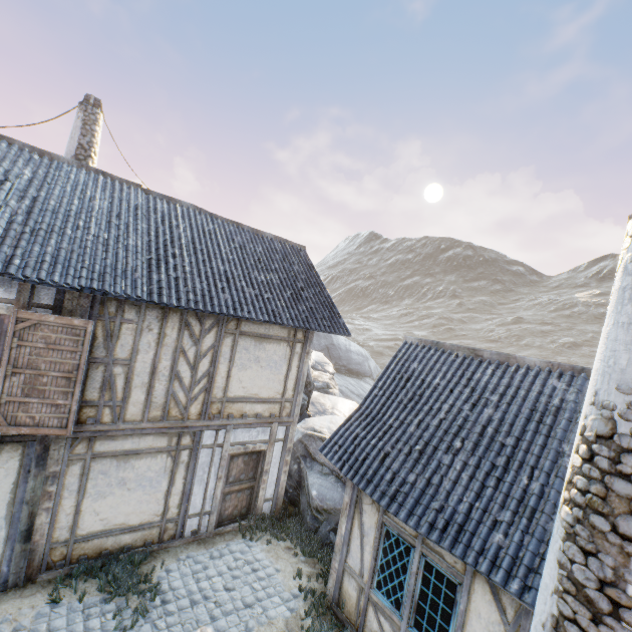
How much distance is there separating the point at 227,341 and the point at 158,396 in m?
2.00

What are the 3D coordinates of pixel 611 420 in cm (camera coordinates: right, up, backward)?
(287, -102, -314)

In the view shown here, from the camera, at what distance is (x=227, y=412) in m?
8.37

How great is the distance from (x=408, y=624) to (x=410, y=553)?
1120 millimetres

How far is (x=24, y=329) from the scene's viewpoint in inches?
224

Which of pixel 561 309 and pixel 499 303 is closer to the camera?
pixel 561 309

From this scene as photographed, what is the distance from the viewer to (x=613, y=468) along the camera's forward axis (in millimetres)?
3051

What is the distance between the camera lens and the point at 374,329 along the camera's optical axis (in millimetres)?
66135

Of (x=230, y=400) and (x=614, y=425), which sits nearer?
(x=614, y=425)

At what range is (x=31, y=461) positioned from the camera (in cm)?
601

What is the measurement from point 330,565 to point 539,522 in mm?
5449

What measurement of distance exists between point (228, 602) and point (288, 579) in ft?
4.86

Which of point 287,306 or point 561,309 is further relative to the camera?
point 561,309

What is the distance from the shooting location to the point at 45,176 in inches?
291

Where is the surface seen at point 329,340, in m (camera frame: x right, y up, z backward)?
(1.58, -2.89, -37.72)

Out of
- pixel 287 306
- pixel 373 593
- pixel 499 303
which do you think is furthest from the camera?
pixel 499 303

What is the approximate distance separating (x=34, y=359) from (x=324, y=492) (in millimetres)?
7791

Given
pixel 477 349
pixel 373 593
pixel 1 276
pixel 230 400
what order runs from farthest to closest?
1. pixel 230 400
2. pixel 477 349
3. pixel 373 593
4. pixel 1 276

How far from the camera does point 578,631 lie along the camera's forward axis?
300cm

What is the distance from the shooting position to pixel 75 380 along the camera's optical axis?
6.02 m

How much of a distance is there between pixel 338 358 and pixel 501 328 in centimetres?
4102

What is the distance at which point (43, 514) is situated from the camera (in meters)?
6.25

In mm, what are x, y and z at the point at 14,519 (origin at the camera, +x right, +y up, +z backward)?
(-5625, -3790, -5939)
